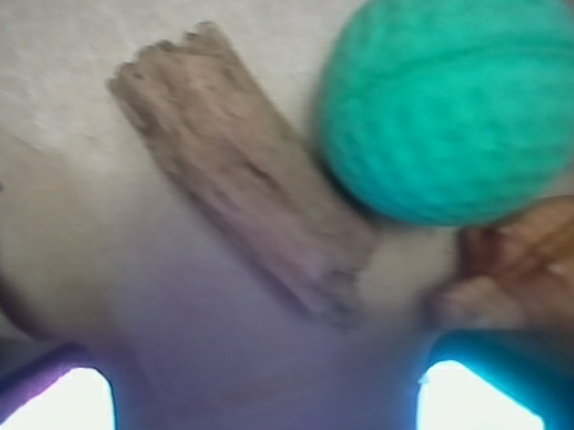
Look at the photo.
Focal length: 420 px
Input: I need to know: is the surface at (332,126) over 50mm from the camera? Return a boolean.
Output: true
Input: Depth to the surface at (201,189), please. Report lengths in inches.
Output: Estimated at 2.8in.
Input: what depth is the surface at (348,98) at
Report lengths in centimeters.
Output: About 6.4cm from the camera.
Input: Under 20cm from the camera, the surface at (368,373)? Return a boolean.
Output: true
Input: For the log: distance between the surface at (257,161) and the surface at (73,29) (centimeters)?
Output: About 4.2cm, straight-line.
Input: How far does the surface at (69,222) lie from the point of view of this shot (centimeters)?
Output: About 7.6cm.
